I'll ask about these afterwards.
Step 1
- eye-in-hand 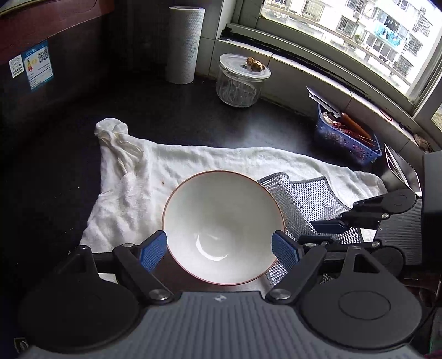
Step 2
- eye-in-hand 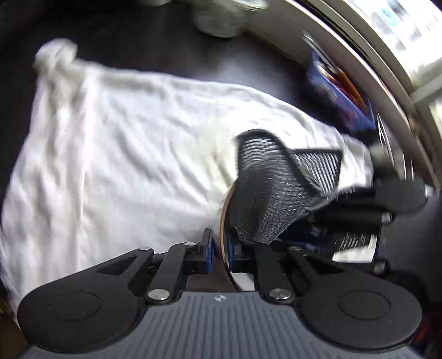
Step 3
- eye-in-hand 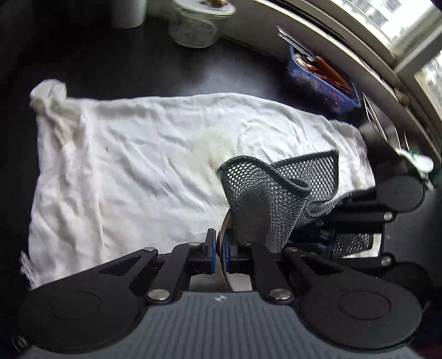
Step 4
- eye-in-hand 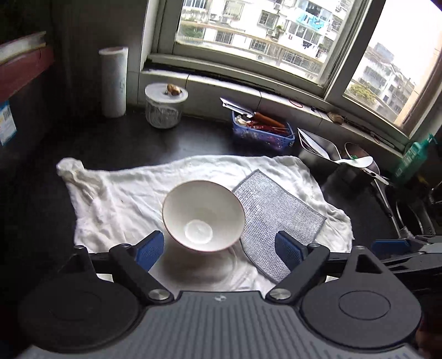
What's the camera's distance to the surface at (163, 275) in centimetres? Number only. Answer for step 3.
7.0
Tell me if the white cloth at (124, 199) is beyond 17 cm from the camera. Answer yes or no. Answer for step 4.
Yes
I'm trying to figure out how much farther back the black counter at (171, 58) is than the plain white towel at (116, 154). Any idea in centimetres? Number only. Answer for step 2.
5.9
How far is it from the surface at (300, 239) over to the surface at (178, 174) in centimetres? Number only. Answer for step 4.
26.1
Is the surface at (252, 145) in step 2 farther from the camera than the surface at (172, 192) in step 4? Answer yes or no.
No
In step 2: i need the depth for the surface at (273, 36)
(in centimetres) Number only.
31.0
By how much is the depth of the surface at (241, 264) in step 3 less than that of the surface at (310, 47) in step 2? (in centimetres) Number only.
20.1
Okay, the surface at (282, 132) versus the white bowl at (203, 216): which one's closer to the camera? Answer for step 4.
white bowl at (203, 216)
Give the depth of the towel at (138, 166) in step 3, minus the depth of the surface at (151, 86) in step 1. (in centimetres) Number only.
-19.6
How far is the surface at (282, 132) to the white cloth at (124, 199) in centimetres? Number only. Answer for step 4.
41.6
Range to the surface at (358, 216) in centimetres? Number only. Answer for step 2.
12.1
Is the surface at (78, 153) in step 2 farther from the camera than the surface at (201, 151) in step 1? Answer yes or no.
No
